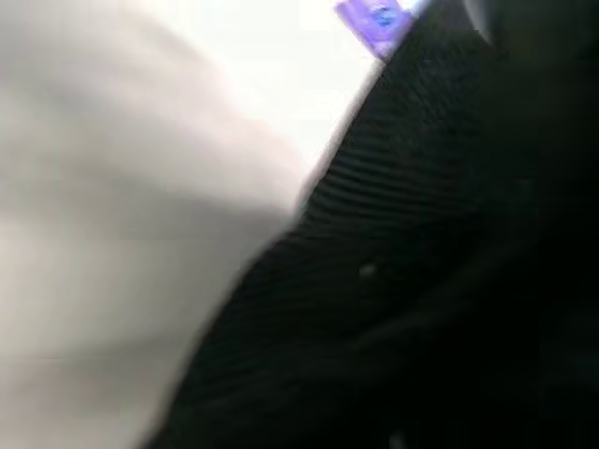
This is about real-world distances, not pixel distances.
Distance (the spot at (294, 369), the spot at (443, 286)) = 3.2 cm
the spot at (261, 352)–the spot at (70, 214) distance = 9.0 cm
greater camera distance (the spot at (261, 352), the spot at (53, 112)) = the spot at (53, 112)
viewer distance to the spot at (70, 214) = 12.3 cm
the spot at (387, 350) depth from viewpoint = 6.5 cm
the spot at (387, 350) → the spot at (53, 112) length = 13.3 cm
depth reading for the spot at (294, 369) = 6.7 cm
